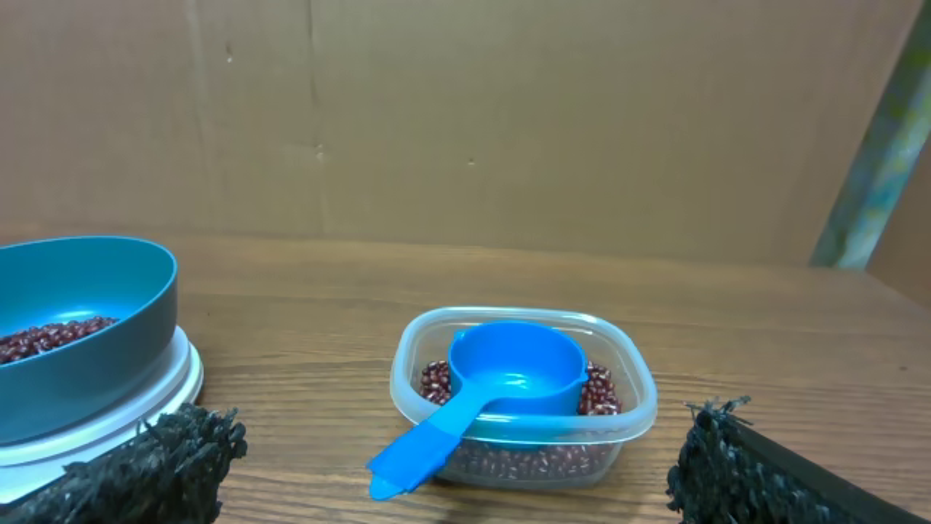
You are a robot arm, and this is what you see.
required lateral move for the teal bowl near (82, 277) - left
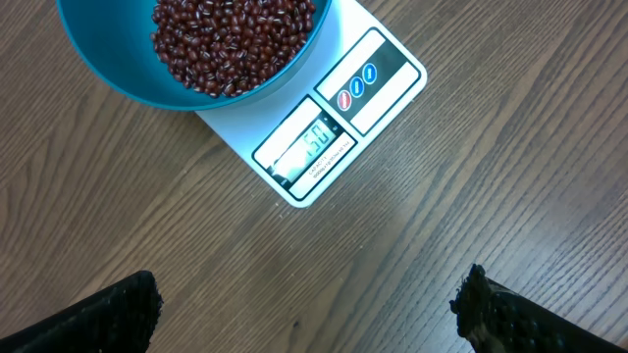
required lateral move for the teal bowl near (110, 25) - left
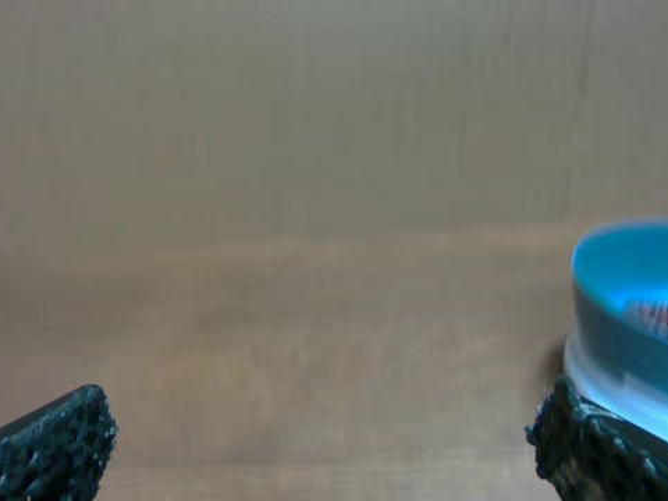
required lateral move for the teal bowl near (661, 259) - right
